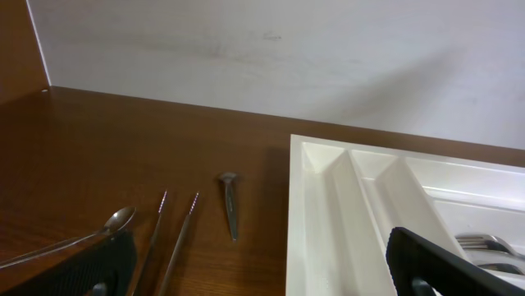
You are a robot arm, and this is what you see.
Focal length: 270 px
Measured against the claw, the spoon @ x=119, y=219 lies left.
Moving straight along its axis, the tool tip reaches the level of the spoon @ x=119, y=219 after 167 mm.
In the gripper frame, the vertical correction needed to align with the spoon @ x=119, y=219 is 135 mm down.
